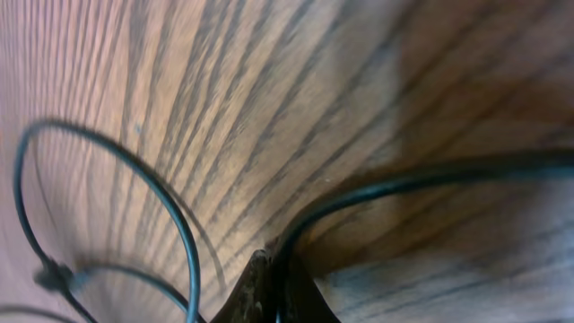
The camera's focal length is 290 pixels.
Q: Can you tell me whether the spot at <266, 240> or the spot at <457, 108> is closer to the camera?
A: The spot at <457, 108>
Q: Work out how far the spot at <149, 206> is from the camera's viewpoint.
A: ~130 mm
Q: Is the spot at <443, 245> in front of the spot at <248, 178>, as seen from the camera? (Y/N)
A: Y
Q: camera to the spot at <266, 99> distance pls
A: ~77 mm
Q: Is the spot at <523, 265> at less than 40 mm from the camera? (Y/N)
A: N
